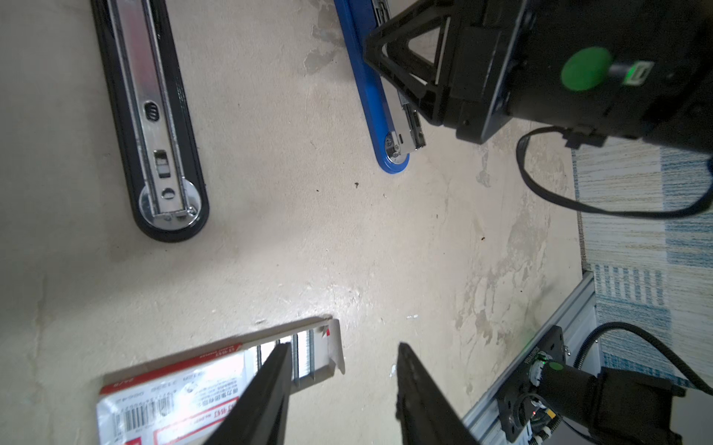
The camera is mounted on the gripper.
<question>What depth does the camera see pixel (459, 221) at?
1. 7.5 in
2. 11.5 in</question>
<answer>2</answer>
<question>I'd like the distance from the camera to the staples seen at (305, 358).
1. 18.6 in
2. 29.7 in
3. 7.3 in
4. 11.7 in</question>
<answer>3</answer>
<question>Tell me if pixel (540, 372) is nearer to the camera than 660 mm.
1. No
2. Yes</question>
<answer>2</answer>
